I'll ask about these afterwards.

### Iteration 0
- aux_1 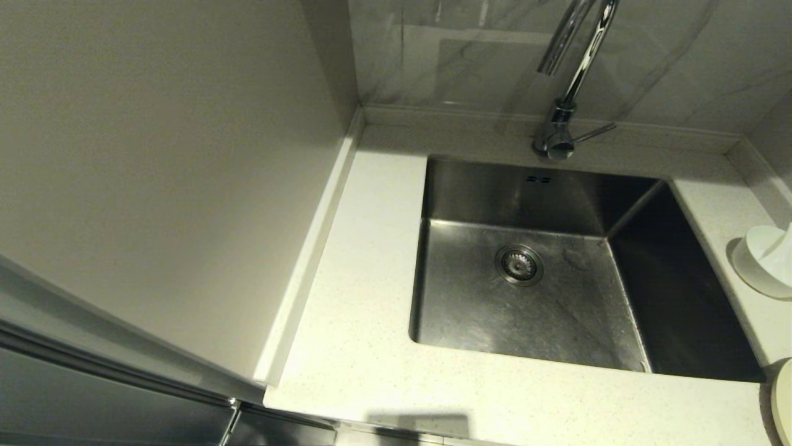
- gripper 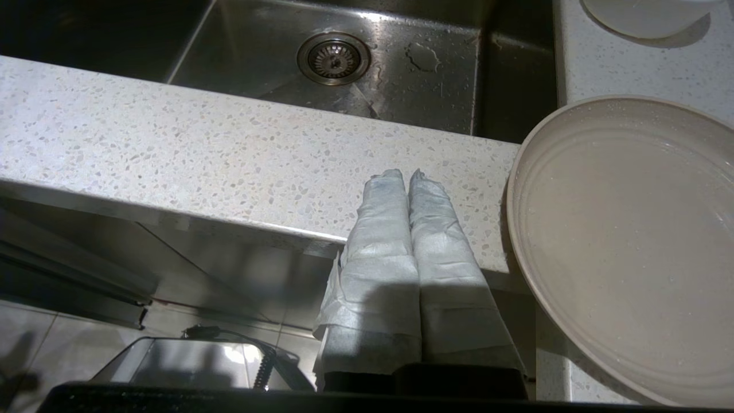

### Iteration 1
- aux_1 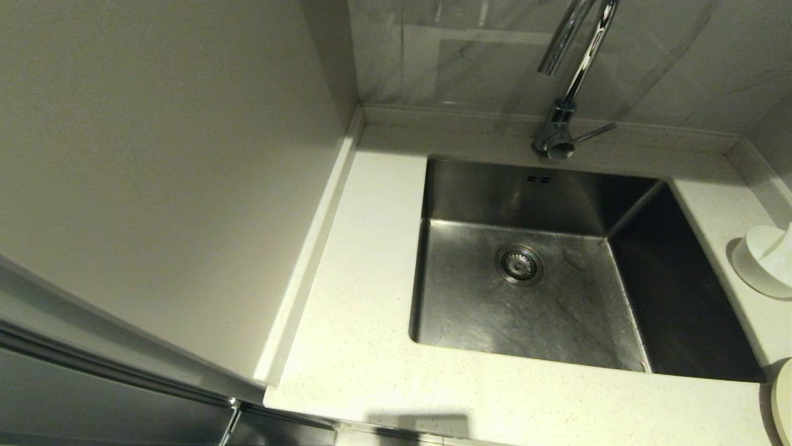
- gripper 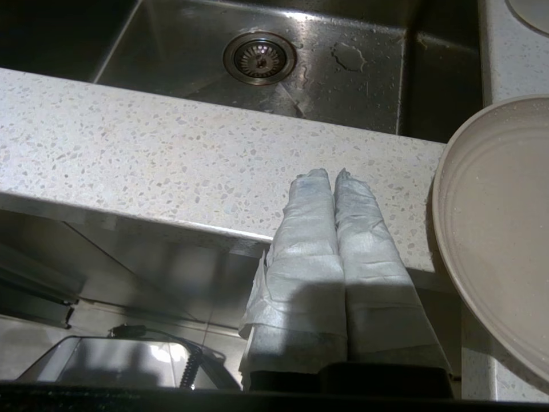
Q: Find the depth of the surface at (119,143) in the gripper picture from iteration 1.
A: Depth: 11.1 in.
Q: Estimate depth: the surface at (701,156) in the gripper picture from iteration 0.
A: 10.3 in, roughly.
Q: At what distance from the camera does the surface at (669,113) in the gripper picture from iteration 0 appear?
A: About 10.3 in.
